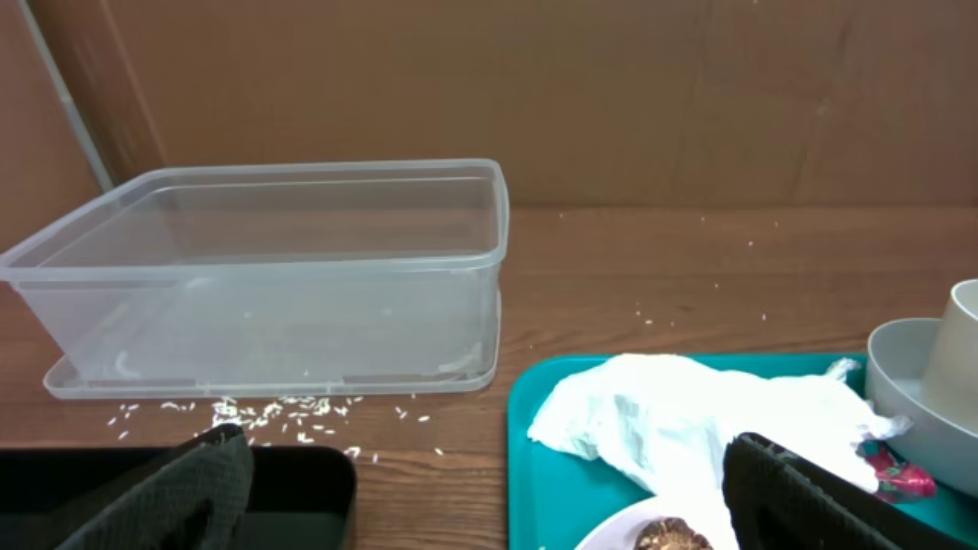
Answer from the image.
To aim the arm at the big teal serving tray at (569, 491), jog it 4.3 centimetres to the right and 15.0 centimetres down.
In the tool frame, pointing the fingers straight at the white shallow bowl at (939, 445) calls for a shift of 22.9 centimetres to the right and 11.6 centimetres down.
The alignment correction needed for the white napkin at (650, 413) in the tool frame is 8.5 centimetres to the right and 10.9 centimetres down.
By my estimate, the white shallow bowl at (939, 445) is 25.1 centimetres from the camera.
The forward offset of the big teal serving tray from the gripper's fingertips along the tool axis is 11.9 centimetres.
